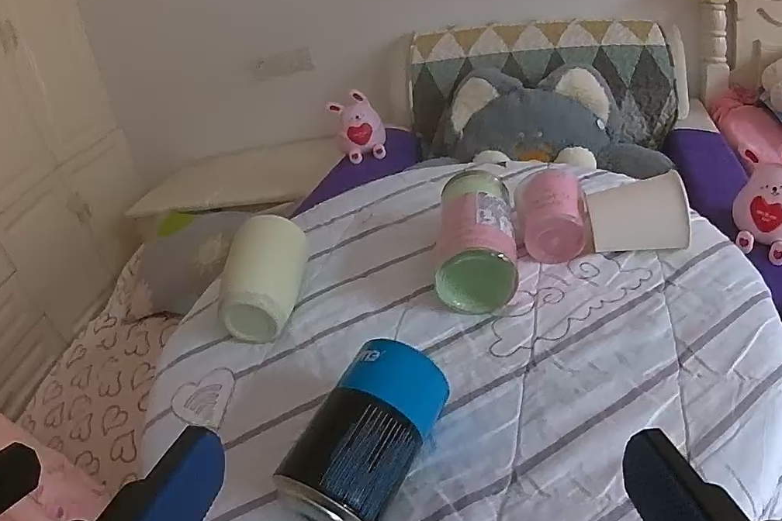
For a grab at the centre of this view, which way would the grab be too far relative to the white paper cup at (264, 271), right or left? right
Dragging a cursor across the photo from the left edge to the right edge, which would it pass first, the white paper cup or the pink toy rabbit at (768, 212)? the white paper cup
Splitting the image down the middle, would the left piece hold less or more of the pink toy rabbit than the right piece? less
